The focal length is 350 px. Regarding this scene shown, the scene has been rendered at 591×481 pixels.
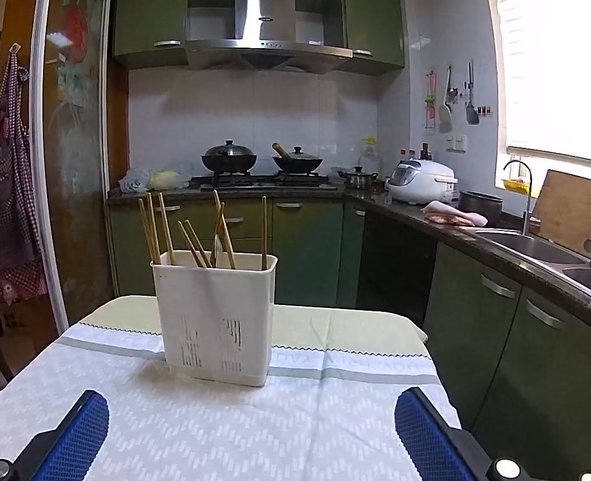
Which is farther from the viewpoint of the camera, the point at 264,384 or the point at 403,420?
the point at 264,384

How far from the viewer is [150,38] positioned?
64.59 inches

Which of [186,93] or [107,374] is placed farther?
[186,93]

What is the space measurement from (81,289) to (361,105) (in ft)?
7.04

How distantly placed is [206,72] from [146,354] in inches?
83.83

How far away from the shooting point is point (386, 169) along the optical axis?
2357 millimetres

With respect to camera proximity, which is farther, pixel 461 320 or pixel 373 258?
pixel 373 258

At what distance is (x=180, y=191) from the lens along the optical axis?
179.4cm

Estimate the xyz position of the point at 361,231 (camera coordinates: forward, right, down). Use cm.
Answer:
(173.1, 32.5, -5.0)

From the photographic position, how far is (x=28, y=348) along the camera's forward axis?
1547 mm

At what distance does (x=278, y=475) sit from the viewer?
27.7cm

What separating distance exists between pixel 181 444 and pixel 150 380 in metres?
0.13

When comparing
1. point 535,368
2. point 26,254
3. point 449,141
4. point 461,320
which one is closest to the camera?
point 535,368

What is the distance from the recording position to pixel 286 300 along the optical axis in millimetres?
2036

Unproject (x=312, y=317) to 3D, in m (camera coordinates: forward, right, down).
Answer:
(0.609, 0.031, 0.133)

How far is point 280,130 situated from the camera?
7.601 feet

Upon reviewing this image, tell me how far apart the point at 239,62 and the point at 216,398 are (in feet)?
6.87

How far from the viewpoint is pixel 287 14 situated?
6.118 feet

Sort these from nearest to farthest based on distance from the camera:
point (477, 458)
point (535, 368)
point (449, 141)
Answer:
1. point (477, 458)
2. point (535, 368)
3. point (449, 141)

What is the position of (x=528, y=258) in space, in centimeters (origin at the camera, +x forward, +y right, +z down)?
(80.5, 63.4, 1.9)

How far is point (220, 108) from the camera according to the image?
219.2 cm

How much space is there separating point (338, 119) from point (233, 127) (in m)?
0.73

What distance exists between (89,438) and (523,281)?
0.90 m
